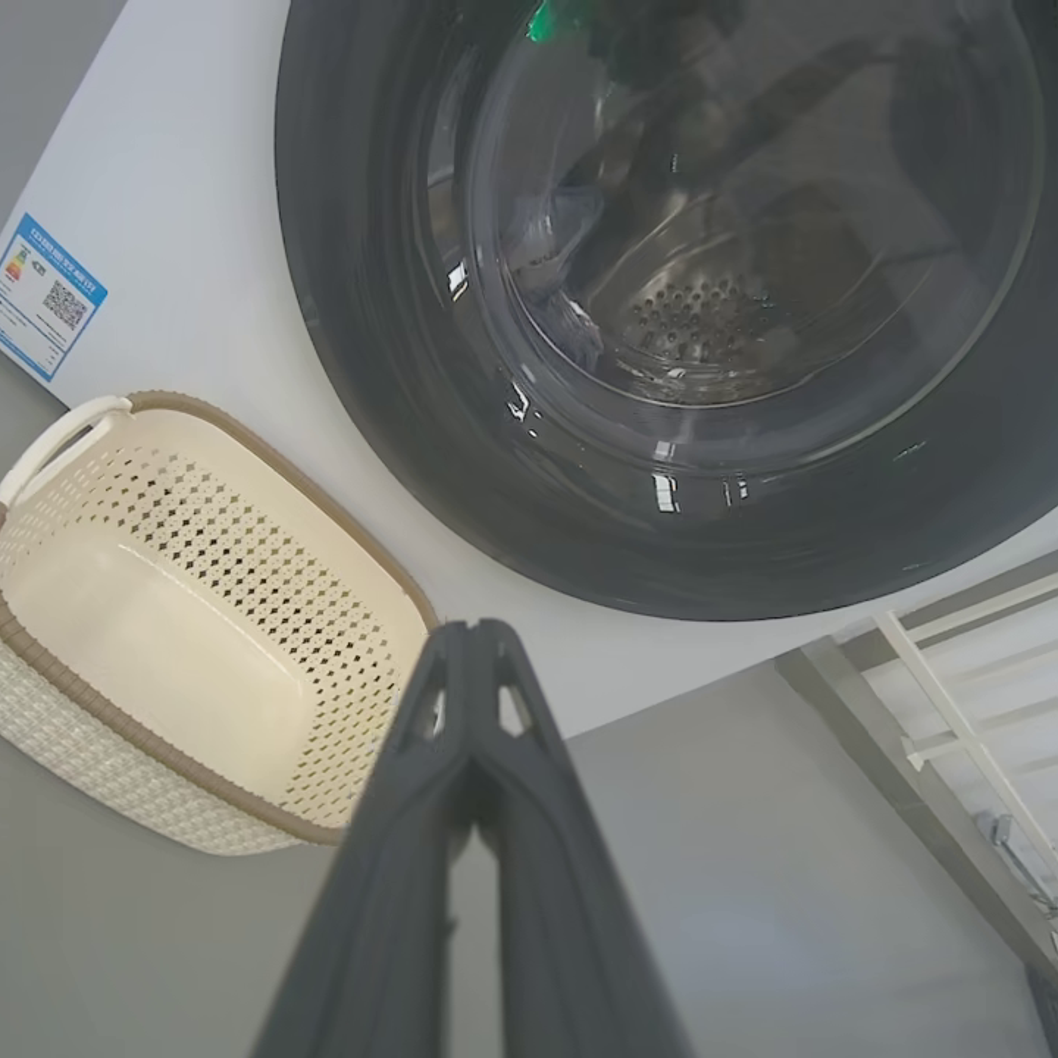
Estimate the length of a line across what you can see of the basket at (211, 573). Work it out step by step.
True span ≈ 23.1 cm
Endpoints: (98, 800), (273, 452)
Apparent span = √((273 - 98)² + (800 - 452)²) = 390 px
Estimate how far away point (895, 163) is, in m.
0.342
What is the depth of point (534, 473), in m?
0.440
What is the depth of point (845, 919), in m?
1.124
